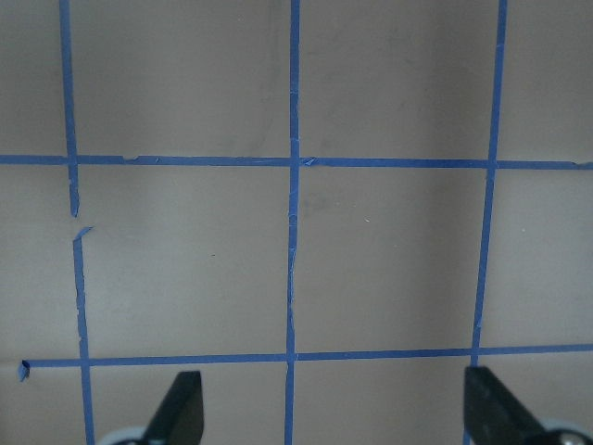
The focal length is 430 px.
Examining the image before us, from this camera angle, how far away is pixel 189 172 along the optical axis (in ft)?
1.580

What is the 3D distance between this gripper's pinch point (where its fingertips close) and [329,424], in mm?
435

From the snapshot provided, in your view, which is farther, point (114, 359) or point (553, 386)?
point (553, 386)

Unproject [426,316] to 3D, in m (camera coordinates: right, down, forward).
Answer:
(0.160, 0.115, 0.535)

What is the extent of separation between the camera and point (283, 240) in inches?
19.83

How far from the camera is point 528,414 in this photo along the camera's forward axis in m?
0.113

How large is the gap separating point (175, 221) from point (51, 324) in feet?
0.616

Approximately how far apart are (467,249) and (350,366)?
0.204 metres

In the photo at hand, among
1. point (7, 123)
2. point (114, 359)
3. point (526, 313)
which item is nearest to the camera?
point (7, 123)

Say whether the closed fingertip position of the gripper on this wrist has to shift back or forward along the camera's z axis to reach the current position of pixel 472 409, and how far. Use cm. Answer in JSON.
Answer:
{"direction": "back", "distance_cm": 2.1}

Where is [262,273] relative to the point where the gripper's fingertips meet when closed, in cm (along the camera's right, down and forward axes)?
(-5.4, 0.0, 34.7)

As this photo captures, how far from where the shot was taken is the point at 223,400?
20.82 inches

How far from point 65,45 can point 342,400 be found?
0.516m

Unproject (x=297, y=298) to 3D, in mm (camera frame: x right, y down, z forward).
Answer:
(0, 90, 517)

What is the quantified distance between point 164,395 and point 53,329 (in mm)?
150

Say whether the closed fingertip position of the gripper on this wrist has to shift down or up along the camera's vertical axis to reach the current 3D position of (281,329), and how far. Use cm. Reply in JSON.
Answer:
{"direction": "down", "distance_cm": 7.0}

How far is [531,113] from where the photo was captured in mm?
505

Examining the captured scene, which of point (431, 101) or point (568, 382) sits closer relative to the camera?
point (431, 101)

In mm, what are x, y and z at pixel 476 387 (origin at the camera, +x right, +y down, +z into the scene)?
(56, 52, 135)

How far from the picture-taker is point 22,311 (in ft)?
1.605

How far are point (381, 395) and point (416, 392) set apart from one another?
4.6 cm

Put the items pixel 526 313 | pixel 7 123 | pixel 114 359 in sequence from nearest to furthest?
pixel 7 123
pixel 114 359
pixel 526 313

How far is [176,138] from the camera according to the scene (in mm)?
474

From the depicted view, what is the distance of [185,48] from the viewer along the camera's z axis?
46.0 centimetres

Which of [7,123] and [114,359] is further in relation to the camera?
[114,359]

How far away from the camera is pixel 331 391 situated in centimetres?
54.0

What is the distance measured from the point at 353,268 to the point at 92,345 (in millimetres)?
321
